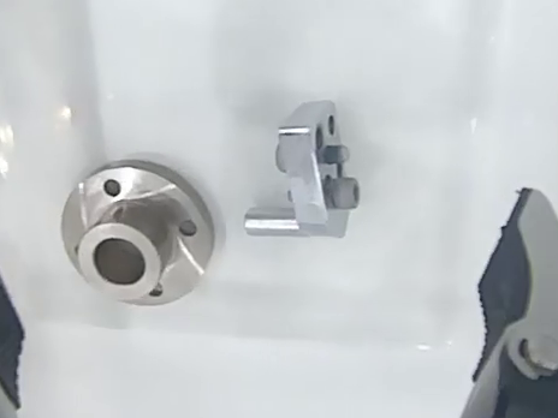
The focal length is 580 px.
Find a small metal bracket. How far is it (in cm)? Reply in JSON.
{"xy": [308, 151], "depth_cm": 17.2}
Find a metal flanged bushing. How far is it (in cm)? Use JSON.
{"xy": [137, 231], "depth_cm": 19.2}
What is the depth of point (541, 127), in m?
0.170
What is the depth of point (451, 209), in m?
0.185
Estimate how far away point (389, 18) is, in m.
0.167
